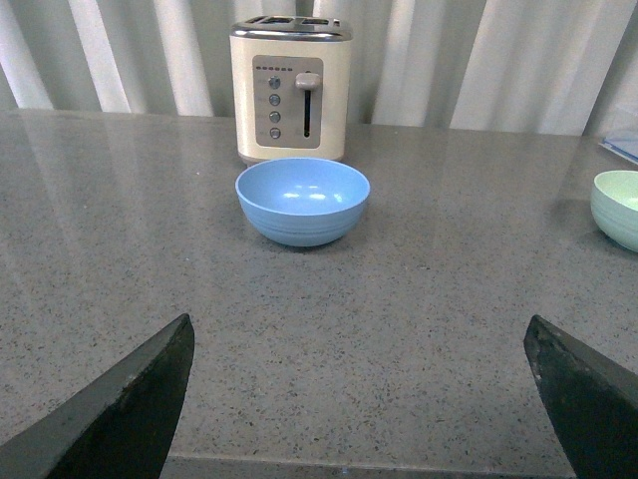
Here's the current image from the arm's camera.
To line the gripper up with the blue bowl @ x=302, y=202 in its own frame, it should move 2.7 cm left and 11.5 cm down.
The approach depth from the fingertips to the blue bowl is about 33.9 cm.
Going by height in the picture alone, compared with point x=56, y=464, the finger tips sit higher.
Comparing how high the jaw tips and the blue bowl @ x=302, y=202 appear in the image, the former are lower.
